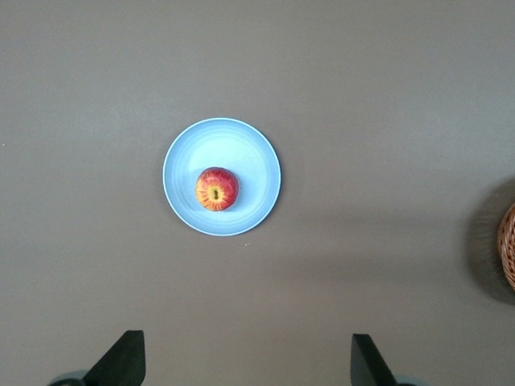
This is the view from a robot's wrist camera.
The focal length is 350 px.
Question: Compared with the blue plate at pixel (224, 142), is the apple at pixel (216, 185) the object that calls for a narrower grip from the robot hand?
Answer: Yes.

Question: At the same range, which of the apple or the blue plate at pixel (224, 142) would return fewer points to a depth camera?
Answer: The apple.

